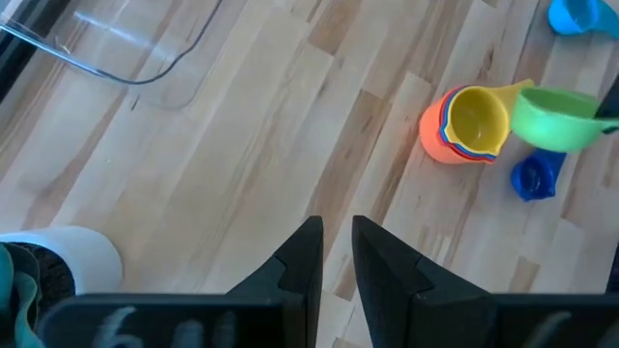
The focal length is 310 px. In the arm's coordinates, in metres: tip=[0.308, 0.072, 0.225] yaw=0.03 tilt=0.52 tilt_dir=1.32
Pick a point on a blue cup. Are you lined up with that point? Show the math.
Blue cup: at (536, 172)
Where the gripper would land: (287, 225)
Gap right in the image ≈ 0.314 m
Gap up in the image ≈ 0.065 m
Image right, in the arm's axes = (cos(yaw), sin(yaw)) = (cos(0.03), sin(0.03)) = (1.000, 0.030)
Image up, in the arm's axes = (-sin(yaw), cos(yaw)) = (-0.030, 1.000)
Move = gap right × image right + gap up × image up = 0.314 × (1.000, 0.030) + 0.065 × (-0.030, 1.000) = (0.312, 0.074) m
Goal = tip + move = (0.308, 0.072) + (0.312, 0.074) = (0.620, 0.146) m
Length of the move = √(0.312² + 0.074²) = 0.321 m
Lined up (within 0.02 m)? 0.321 ≥ 0.02, so no
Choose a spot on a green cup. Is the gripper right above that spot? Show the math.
Green cup: at (555, 124)
Where the gripper would land: (287, 225)
Gap right in the image ≈ 0.186 m
Gap up in the image ≈ 0.075 m
Image right, in the arm's axes = (cos(yaw), sin(yaw)) = (cos(0.03), sin(0.03)) = (1.000, 0.030)
Image up, in the arm's axes = (-sin(yaw), cos(yaw)) = (-0.030, 1.000)
Move = gap right × image right + gap up × image up = 0.186 × (1.000, 0.030) + 0.075 × (-0.030, 1.000) = (0.184, 0.081) m
Goal = tip + move = (0.308, 0.072) + (0.184, 0.081) = (0.492, 0.153) m
Length of the move = √(0.184² + 0.081²) = 0.201 m
Lined up (within 0.02 m)? 0.201 ≥ 0.02, so no
